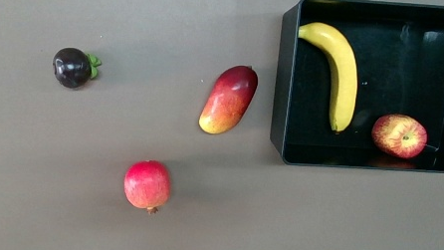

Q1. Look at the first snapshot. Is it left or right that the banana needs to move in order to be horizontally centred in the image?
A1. Left

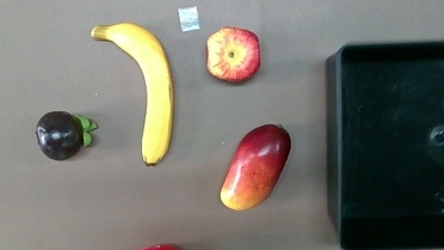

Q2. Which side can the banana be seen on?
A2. Left

